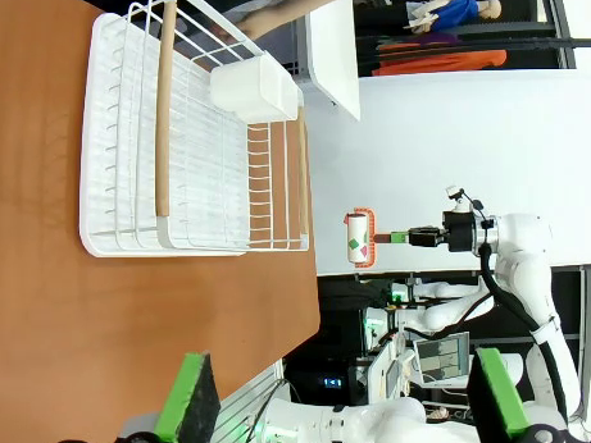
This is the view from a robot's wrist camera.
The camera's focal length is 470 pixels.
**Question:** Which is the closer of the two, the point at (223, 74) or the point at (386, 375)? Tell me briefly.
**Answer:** It's the point at (223, 74).

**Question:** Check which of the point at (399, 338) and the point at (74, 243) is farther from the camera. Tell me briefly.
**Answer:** The point at (399, 338) sits farther back.

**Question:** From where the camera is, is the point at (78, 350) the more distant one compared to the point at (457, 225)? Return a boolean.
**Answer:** false

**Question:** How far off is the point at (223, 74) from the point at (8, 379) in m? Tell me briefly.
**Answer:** My estimate is 0.604 m.

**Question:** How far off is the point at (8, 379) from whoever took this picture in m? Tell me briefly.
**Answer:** Its depth is about 0.377 m.

